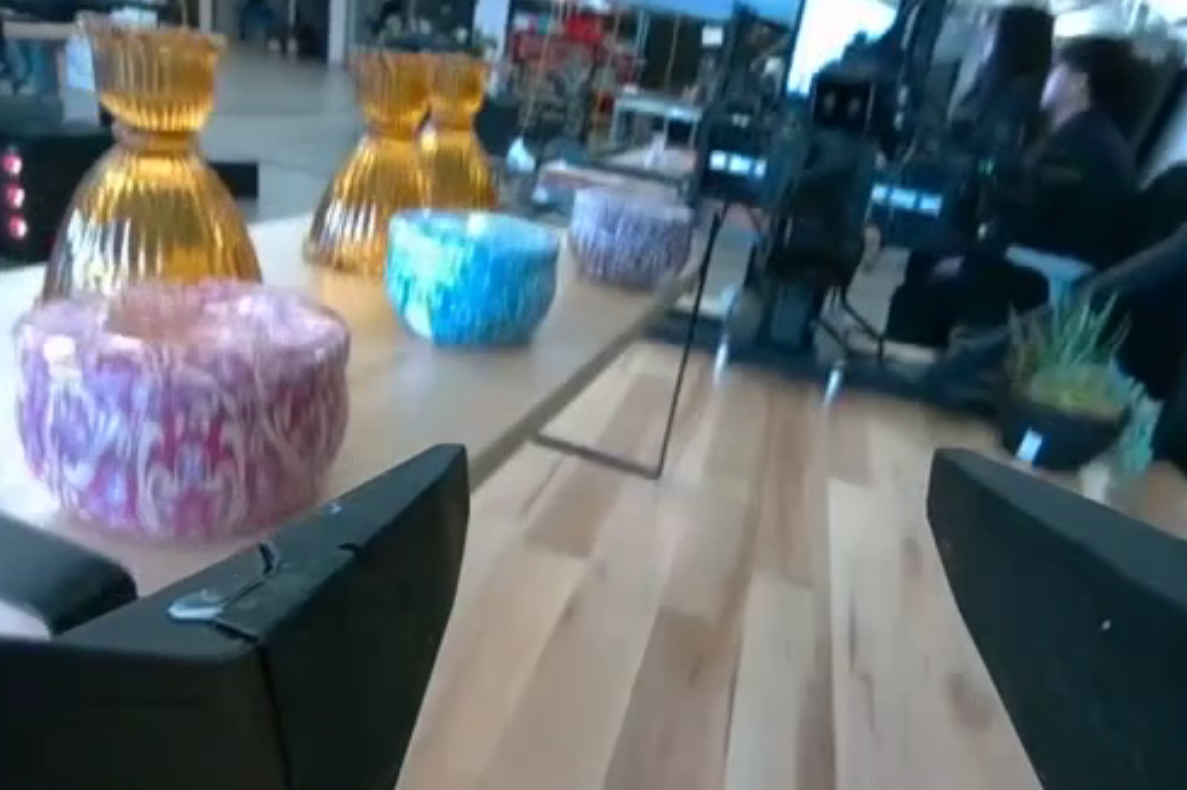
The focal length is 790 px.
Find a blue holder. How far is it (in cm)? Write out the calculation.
Pixel: (471, 258)
Edge pixels: (385, 271), (554, 284)
Span in the image = sqrt((554 - 385)^2 + (284 - 271)^2) = 169 px
True span ≈ 6.2 cm
Depth = focal length * true span / span in the image = 790 * 6.2 / 169 = 29.0 cm
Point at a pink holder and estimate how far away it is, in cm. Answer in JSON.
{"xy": [180, 393], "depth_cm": 14.4}
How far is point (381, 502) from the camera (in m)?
0.085
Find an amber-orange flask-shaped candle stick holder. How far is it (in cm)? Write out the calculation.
Pixel: (379, 187)
Edge pixels: (354, 270), (410, 55)
Span in the image = sqrt((410 - 354)^2 + (270 - 55)^2) = 222 px
True span ≈ 10.0 cm
Depth = focal length * true span / span in the image = 790 * 10.0 / 222 = 35.6 cm
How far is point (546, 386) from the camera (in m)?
0.271
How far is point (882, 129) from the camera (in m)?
0.581
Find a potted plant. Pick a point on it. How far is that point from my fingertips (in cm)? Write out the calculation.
Where the fingertips would meet: at (703, 497), depth ≈ 11.0 cm
Potted plant: at (1069, 403), depth ≈ 62.6 cm
Ahead = object depth - fingertip depth = 62.6 - 11.0 = 51.6 cm
Right of the fingertips ≈ 34.2 cm
Down from the fingertips ≈ 1.6 cm
Distance = sqrt(ahead^2 + right^2 + down^2) = sqrt(51.6^2 + 34.2^2 + 1.6^2) = 61.9 cm
